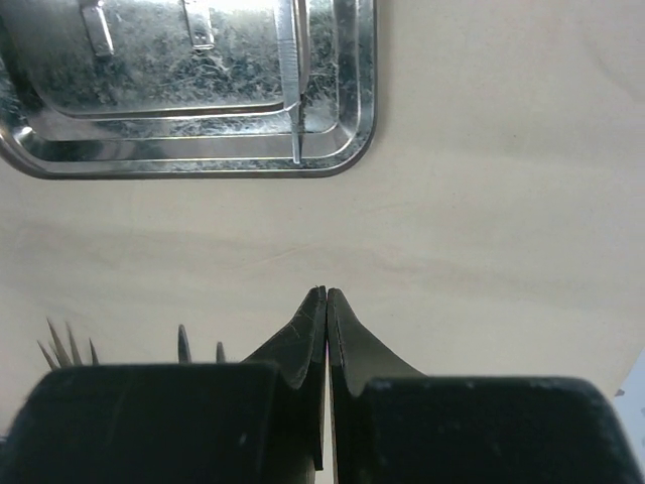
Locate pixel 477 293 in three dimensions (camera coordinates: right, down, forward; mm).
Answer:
(97, 30, 261)

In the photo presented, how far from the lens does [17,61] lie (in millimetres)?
230

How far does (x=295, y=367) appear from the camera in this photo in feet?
0.25

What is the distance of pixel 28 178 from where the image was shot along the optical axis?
27.2cm

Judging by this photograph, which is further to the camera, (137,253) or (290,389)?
(137,253)

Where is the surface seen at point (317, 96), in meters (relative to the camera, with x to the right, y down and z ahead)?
(-0.007, -0.082, 0.213)

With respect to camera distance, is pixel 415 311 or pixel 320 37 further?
pixel 415 311

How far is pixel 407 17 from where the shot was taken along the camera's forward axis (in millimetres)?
190

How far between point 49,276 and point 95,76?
0.18m

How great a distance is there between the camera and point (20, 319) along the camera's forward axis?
34.8cm

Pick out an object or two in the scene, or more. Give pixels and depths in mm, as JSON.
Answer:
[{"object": "thin pointed silver instrument", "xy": [293, 91], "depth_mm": 214}, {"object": "tray", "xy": [202, 161], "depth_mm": 243}]

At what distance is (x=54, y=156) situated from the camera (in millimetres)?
256

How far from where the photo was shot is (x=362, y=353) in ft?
0.28

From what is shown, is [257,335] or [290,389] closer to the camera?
[290,389]

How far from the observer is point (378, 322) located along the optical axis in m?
0.28

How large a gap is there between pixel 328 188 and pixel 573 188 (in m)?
0.14

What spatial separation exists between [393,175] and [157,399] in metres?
0.21

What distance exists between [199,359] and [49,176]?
0.583 feet
